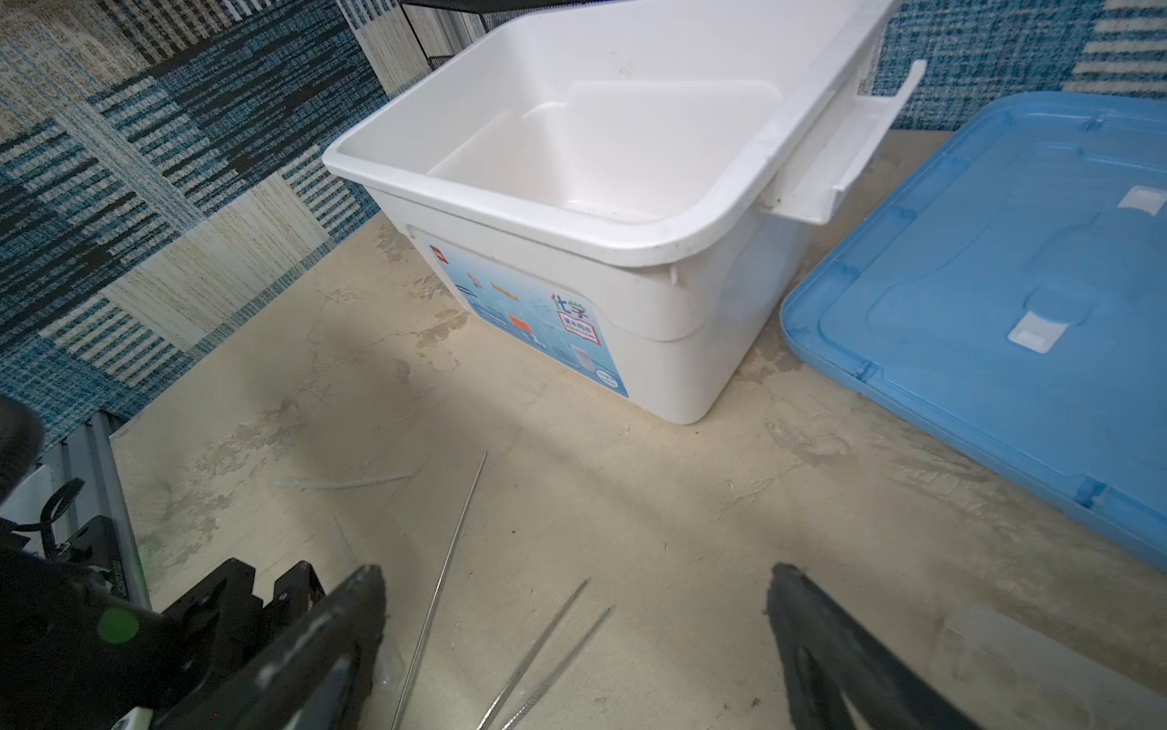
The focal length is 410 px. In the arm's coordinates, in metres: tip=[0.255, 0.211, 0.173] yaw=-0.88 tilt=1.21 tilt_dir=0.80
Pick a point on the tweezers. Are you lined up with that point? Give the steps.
Tweezers: at (535, 650)
Where the gripper would land if lowered vertically: (661, 681)
Error right in the image ≈ -0.069 m
Error up in the image ≈ 0.015 m
Image right, in the arm's axes = (cos(yaw), sin(yaw)) = (cos(-0.88), sin(-0.88)) = (0.637, -0.771)
Image up, in the arm's axes = (-sin(yaw), cos(yaw)) = (0.771, 0.637)
Move = error right × image right + error up × image up = -0.069 × (0.637, -0.771) + 0.015 × (0.771, 0.637) = (-0.032, 0.063) m
Target = tip + move = (0.255, 0.211) + (-0.032, 0.063) = (0.223, 0.274) m
Length of the move = √((-0.032)² + 0.063²) = 0.071 m
Lined up (within 0.02 m)? 0.071 ≥ 0.02, so no
